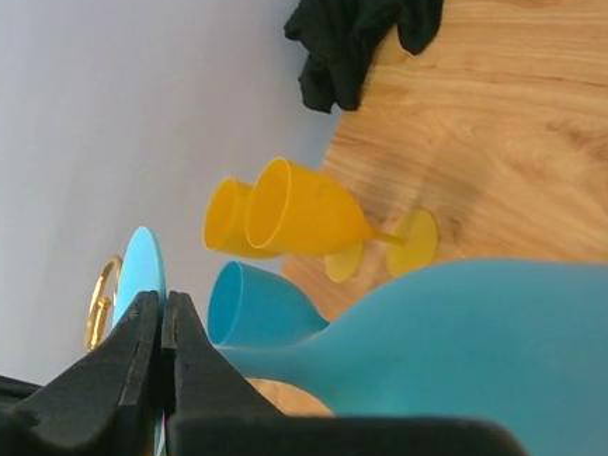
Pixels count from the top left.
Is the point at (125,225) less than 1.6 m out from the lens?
Yes
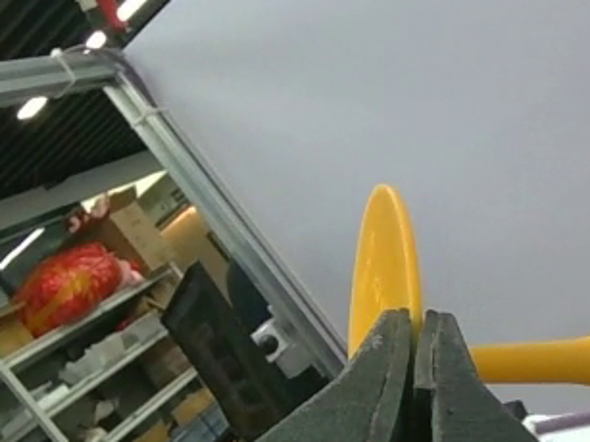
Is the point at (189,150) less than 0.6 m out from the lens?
No
